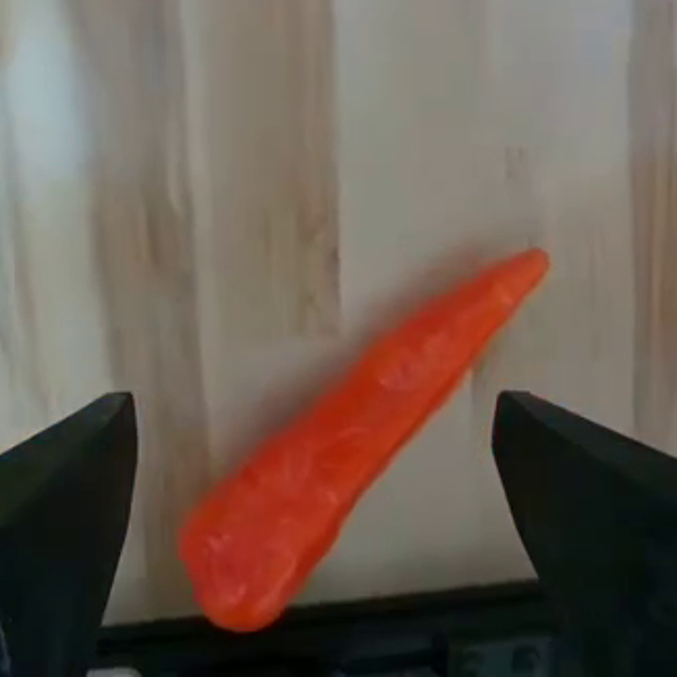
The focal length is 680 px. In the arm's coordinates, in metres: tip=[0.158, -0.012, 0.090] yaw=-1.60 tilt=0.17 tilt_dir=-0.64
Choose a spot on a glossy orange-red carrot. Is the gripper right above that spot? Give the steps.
Glossy orange-red carrot: pixel (362, 439)
Going straight down, the gripper lands at: (255, 301)
Gap right in the image ≈ 0.029 m
Gap up in the image ≈ -0.036 m
Image right, in the arm's axes = (cos(yaw), sin(yaw)) = (cos(-1.60), sin(-1.60)) = (-0.029, -1.000)
Image up, in the arm's axes = (-sin(yaw), cos(yaw)) = (1.000, -0.029)
Move = gap right × image right + gap up × image up = 0.029 × (-0.029, -1.000) + (-0.036) × (1.000, -0.029) = (-0.037, -0.028) m
Target = tip + move = (0.158, -0.012) + (-0.037, -0.028) = (0.121, -0.040) m
Distance to move = √((-0.037)² + (-0.028)²) = 0.046 m
Lined up (within 0.02 m)? 0.046 ≥ 0.02, so no
